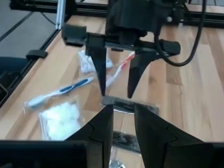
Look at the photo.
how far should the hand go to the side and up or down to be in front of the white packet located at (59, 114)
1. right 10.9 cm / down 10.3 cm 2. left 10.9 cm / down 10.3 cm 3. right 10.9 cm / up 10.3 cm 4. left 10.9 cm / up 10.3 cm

2

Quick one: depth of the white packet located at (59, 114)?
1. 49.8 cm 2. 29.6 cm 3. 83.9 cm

2

